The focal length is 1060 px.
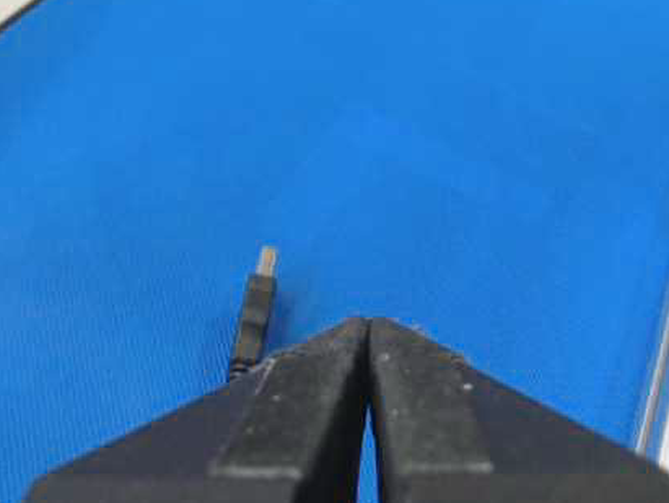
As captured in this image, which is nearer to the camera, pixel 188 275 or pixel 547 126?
pixel 188 275

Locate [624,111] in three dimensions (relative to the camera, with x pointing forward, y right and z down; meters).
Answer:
(0.382, 0.105, -0.051)

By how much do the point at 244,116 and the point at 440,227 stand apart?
0.07 meters

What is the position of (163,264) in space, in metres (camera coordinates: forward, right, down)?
(0.296, -0.047, 0.004)

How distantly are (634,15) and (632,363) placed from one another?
0.599 ft

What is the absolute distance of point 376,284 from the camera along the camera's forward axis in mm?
305

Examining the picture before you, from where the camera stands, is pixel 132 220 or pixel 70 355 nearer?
pixel 70 355

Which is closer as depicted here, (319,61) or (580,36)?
(319,61)

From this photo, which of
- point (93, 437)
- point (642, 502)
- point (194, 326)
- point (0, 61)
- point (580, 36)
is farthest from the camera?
point (580, 36)

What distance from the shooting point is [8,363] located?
0.871ft

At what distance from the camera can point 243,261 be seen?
0.988ft

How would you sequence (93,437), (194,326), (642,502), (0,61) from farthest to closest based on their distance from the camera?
(0,61) > (194,326) > (93,437) > (642,502)

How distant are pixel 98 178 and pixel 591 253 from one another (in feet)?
0.50

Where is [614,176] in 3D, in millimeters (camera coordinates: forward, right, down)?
(356, 95, -25)

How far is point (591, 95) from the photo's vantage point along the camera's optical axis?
38.6cm

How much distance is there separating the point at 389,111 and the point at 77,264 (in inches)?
4.82

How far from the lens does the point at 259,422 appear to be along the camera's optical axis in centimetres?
10.0

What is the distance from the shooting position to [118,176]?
315 millimetres

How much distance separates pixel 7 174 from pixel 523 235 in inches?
6.08

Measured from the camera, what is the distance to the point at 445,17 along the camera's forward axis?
402 mm

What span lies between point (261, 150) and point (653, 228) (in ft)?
0.42

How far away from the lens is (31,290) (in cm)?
28.2

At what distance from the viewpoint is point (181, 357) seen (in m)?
0.28
